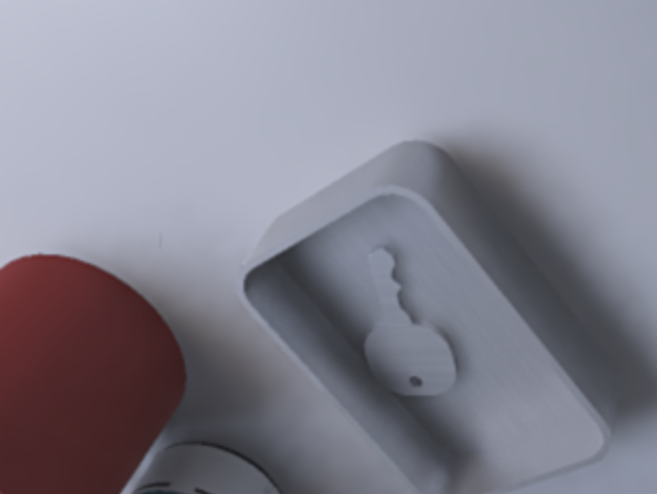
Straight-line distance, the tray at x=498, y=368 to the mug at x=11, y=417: 13.1cm.
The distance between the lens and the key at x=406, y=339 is 27.0cm.
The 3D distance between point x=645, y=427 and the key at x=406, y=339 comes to 7.2cm.
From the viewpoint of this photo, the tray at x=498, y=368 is 26.9cm away.
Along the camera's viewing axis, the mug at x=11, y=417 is 25.6cm out.
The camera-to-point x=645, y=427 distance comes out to 26.7cm.
